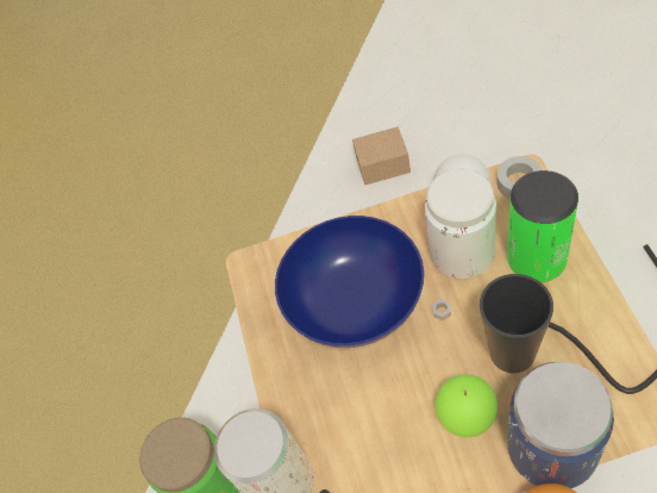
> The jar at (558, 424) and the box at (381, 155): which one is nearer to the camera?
The jar is the nearer one.
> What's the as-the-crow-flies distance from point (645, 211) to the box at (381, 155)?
Roughly 12.4 inches.
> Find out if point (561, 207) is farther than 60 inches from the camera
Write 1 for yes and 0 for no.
0
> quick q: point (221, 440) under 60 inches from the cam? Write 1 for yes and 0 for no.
1
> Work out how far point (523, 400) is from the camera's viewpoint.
That's 24.2 inches.
